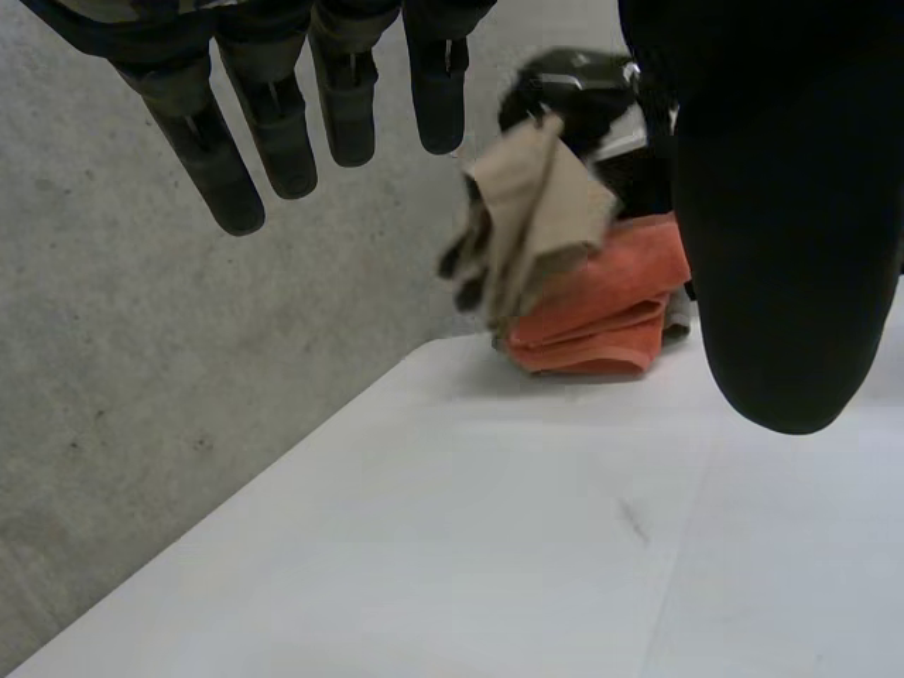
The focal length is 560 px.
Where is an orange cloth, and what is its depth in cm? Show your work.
Position in the image: (598, 318)
Edges: (577, 270), (659, 351)
Size in the image = √((659 − 577)² + (351 − 270)²) = 115 px
Actual size ≈ 12.2 cm
Depth = focal length × actual size / size in the image = 560 × 12.2 / 115 = 59.4 cm
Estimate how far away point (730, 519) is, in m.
0.361
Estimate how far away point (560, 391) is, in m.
0.613
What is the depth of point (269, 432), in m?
0.741
